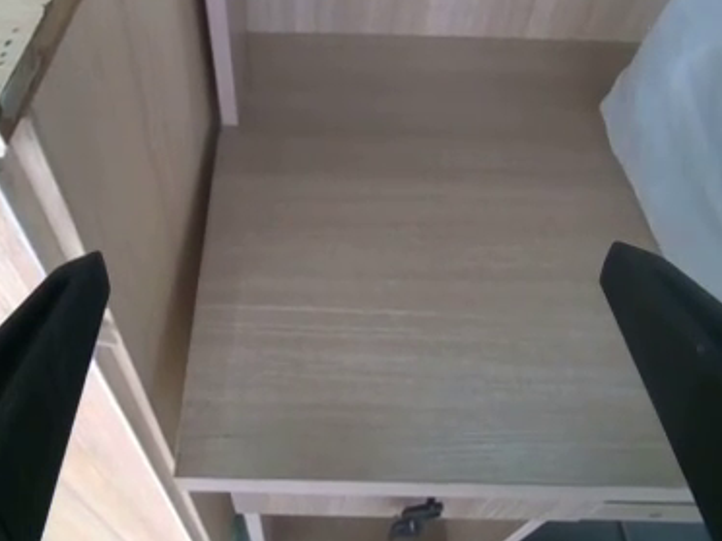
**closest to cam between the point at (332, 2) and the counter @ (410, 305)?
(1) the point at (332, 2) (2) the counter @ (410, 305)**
(2)

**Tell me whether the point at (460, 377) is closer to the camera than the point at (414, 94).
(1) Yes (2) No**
(1)

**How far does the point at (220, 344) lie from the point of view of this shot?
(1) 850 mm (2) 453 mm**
(2)

